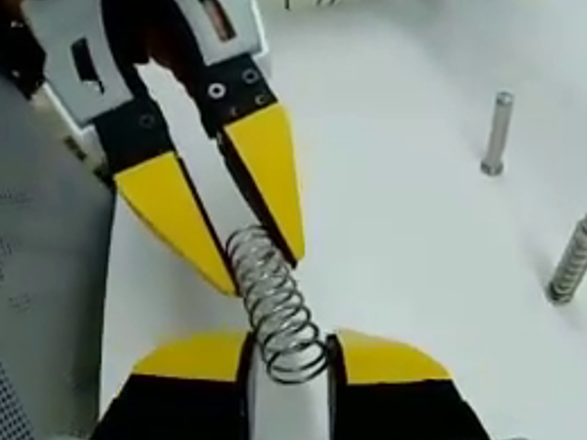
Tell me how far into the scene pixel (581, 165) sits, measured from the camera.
29.8cm.
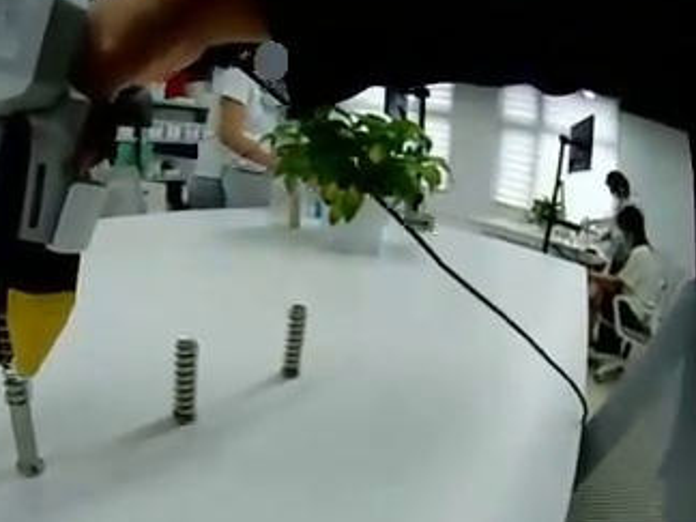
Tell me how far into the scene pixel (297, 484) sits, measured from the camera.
22.9cm.
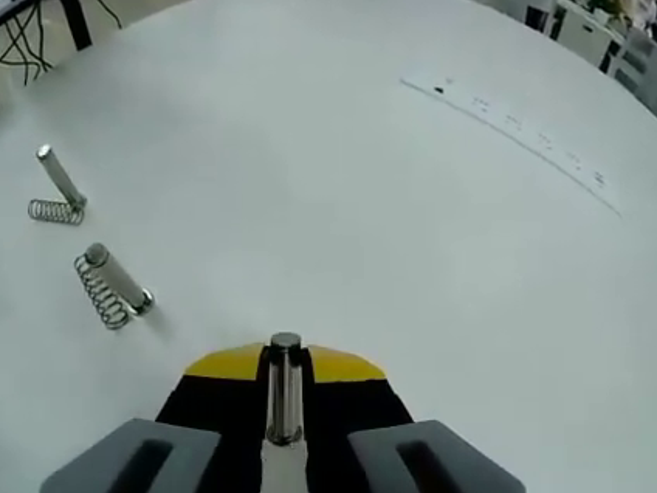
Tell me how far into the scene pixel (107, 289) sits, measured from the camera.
16.4cm.
